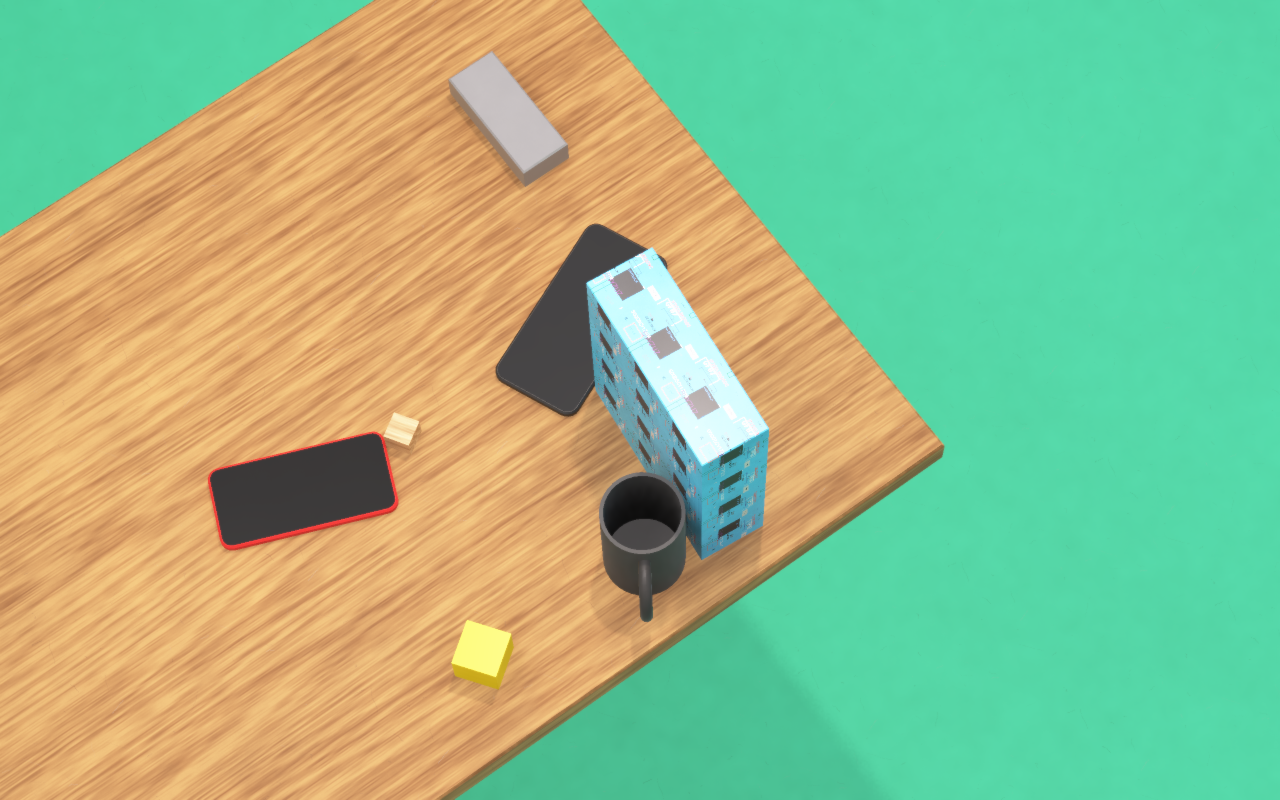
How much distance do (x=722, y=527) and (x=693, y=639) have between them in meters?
0.772

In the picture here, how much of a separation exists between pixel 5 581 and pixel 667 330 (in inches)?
22.88

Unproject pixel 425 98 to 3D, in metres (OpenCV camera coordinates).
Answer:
(-0.180, -0.253, 2.498)

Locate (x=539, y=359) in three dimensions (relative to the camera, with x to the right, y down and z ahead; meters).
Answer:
(-0.081, -0.033, 2.401)

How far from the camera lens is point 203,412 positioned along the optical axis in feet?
7.869

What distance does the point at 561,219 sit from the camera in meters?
2.455

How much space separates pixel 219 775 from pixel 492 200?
0.527 meters

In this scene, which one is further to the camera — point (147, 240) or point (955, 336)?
point (955, 336)

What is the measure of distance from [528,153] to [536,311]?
0.441 ft

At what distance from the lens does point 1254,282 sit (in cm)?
319.1

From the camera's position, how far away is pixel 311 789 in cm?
228.3

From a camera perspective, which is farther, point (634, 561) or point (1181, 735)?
point (1181, 735)

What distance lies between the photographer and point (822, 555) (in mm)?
3087

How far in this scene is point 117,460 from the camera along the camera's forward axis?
7.823ft

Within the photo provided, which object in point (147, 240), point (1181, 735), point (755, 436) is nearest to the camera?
point (755, 436)

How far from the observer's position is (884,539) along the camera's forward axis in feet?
10.146

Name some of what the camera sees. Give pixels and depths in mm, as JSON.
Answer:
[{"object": "cube", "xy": [482, 654], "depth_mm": 2283}, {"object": "box", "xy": [678, 401], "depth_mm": 2161}]

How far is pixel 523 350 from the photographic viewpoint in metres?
2.404
